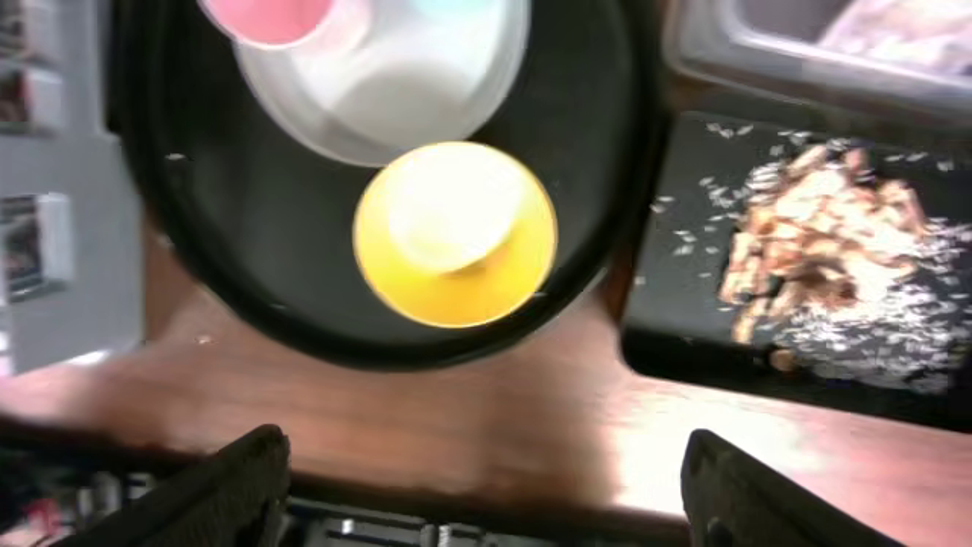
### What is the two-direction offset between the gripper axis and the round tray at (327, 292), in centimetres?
It's 11.8 cm to the left and 9.7 cm down.

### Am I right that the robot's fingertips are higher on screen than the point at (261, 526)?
Yes.

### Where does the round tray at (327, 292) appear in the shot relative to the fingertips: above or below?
In the shot, the round tray at (327, 292) is above the fingertips.

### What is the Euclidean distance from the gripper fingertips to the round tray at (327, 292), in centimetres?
About 30.0 cm straight-line.

